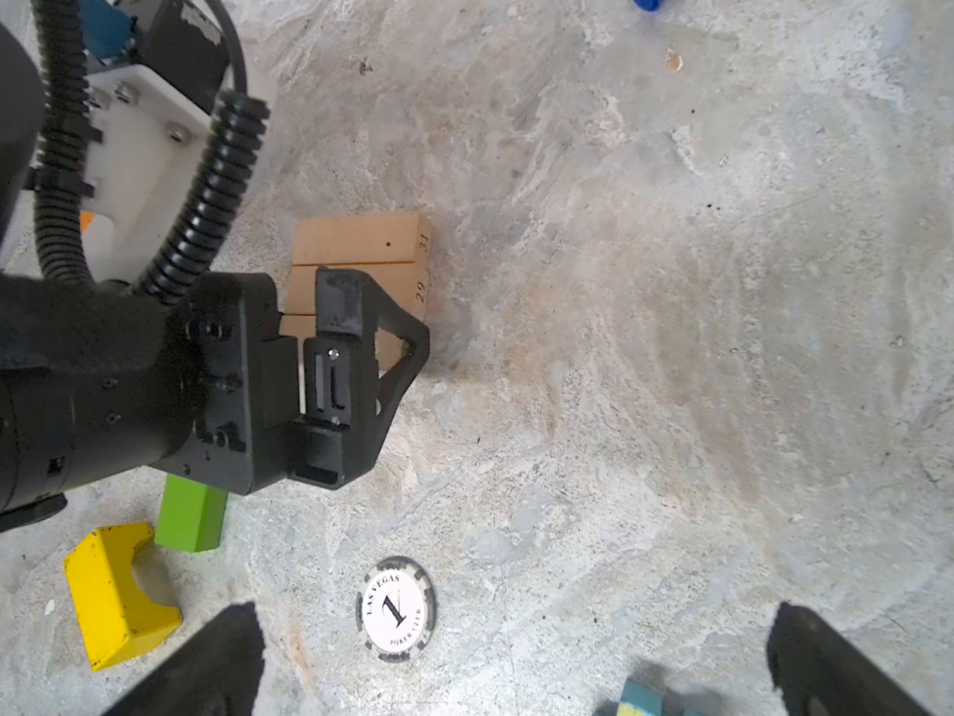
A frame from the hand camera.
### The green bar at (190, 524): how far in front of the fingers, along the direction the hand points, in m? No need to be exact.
Close to 0.14 metres.

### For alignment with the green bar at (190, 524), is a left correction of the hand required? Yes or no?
yes

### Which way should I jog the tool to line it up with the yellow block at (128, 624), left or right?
My answer: left.

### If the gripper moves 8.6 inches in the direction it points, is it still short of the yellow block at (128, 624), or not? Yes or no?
no

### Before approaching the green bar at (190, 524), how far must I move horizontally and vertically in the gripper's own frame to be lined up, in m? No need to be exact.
To center the green bar at (190, 524) on the tool axis, the gripper moves 0.16 metres to the left and 0.11 metres down.

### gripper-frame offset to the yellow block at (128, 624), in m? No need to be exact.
Shift 0.18 metres to the left, 0.14 metres down and 0.11 metres forward.

